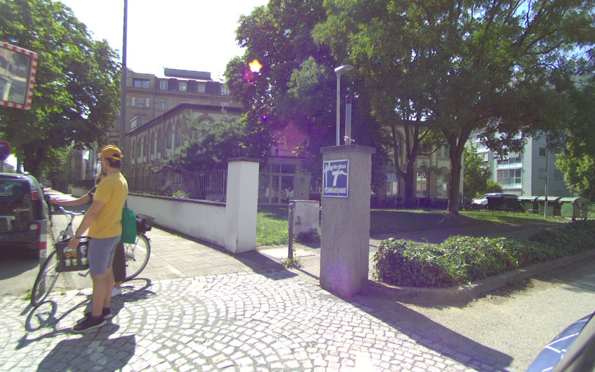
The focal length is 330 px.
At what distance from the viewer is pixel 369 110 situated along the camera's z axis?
42.3ft

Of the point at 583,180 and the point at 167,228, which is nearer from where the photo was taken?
the point at 167,228

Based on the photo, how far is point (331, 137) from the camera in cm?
1535

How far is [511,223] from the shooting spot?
49.0 ft

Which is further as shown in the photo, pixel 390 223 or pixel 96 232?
pixel 390 223

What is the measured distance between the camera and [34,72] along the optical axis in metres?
4.25

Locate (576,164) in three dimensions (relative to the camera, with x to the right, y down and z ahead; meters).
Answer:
(29.57, -2.23, 36.35)

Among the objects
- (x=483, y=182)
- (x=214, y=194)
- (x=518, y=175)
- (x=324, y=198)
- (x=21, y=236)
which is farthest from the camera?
(x=518, y=175)

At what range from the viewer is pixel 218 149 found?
20.7m

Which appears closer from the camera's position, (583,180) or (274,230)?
(274,230)

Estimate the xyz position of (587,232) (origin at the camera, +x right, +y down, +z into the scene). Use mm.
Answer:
(7285, 1126, 8661)

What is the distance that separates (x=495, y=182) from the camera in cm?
5174

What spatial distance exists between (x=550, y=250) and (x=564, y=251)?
582 mm

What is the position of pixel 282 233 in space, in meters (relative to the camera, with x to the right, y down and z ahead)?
(-0.40, 1.17, 8.64)

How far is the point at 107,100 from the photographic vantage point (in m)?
25.0

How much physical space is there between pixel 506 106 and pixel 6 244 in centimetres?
1165

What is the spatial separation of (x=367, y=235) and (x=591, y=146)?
28.6 feet

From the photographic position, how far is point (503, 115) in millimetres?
9796

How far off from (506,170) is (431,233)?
52985 mm

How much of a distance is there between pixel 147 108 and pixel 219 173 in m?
49.9

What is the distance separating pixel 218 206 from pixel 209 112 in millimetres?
21246

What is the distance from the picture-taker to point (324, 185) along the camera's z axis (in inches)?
190

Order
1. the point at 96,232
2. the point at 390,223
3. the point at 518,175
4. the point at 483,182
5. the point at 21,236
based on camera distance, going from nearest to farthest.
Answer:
the point at 96,232
the point at 21,236
the point at 390,223
the point at 483,182
the point at 518,175
